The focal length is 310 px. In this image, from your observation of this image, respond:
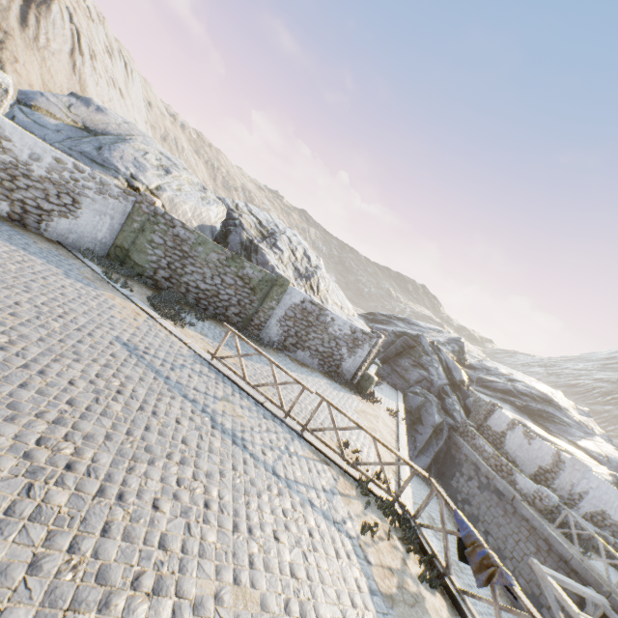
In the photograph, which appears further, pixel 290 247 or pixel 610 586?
pixel 290 247

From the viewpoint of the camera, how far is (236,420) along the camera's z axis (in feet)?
24.5

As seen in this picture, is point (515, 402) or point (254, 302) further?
point (515, 402)

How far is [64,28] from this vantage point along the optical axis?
29.5 meters

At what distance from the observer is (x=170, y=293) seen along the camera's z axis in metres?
12.8

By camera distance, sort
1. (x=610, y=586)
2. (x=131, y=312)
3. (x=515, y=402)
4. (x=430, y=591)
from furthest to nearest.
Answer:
(x=515, y=402)
(x=610, y=586)
(x=131, y=312)
(x=430, y=591)

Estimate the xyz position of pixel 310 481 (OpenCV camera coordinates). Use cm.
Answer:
(3, 386, 693)

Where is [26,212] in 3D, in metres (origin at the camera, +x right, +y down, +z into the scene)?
(-9.89, -3.36, 10.82)

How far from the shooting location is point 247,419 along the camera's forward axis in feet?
25.5

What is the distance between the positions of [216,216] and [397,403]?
15.4 m

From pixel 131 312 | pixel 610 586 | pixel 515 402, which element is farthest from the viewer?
pixel 515 402

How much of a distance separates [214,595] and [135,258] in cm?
1194

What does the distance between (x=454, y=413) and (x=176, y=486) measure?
843 inches

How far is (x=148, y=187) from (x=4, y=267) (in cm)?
696

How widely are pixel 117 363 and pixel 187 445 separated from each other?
2.62m

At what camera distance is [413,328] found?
32.2 meters

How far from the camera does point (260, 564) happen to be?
445cm

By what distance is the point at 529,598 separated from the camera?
12711 mm

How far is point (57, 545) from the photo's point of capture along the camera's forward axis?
131 inches

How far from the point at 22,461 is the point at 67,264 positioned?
835 cm

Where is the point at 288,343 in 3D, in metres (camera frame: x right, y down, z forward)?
(-1.01, 1.67, 15.09)

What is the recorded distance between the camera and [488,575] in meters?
5.73

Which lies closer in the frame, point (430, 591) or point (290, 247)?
point (430, 591)
